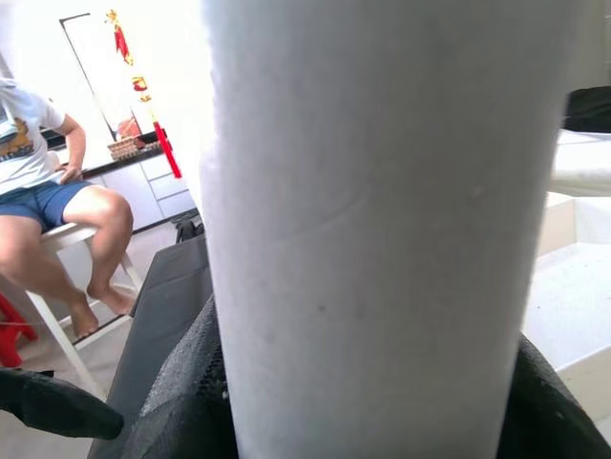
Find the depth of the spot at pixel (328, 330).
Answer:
5.2cm
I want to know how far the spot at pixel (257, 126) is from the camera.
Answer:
4.5cm
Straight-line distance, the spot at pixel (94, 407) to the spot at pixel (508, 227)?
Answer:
25.9cm
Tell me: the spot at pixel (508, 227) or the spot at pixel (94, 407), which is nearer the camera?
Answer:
the spot at pixel (508, 227)
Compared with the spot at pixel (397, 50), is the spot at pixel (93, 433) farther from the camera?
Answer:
yes
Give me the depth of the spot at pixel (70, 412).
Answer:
22.5cm
